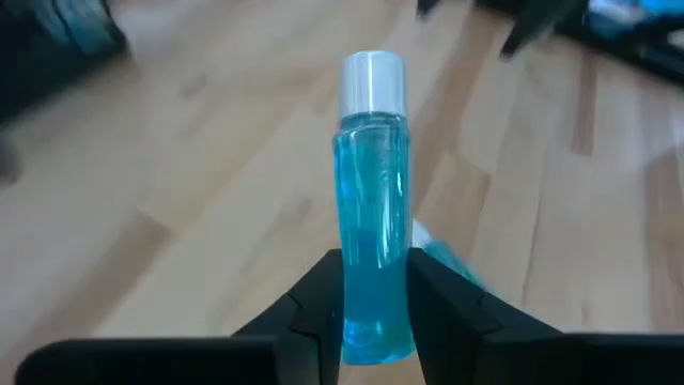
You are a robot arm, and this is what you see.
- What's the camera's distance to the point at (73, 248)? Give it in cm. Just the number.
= 20.4
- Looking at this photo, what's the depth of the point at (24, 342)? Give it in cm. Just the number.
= 17.5
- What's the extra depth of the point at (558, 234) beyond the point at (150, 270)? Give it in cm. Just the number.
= 7.0
